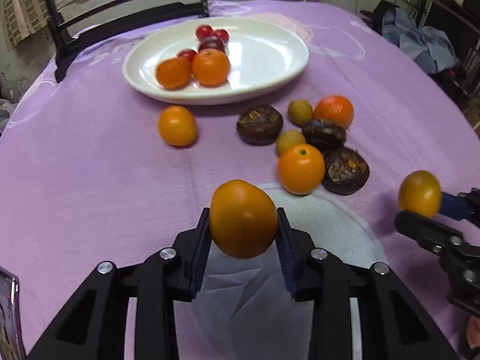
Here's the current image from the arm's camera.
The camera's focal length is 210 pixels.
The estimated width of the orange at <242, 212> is 34 mm.
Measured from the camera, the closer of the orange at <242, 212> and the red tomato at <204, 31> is the orange.
